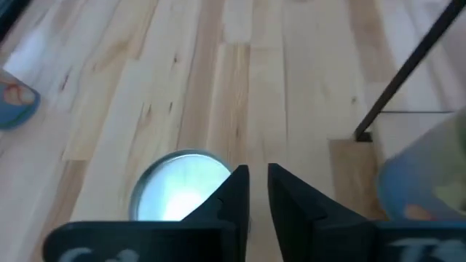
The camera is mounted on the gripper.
The can seen at (x=20, y=98), as compared with the thin black post seen at (x=392, y=86), is found further to the left in the image.
depth from camera, the can seen at (x=20, y=98) vs the thin black post seen at (x=392, y=86): farther
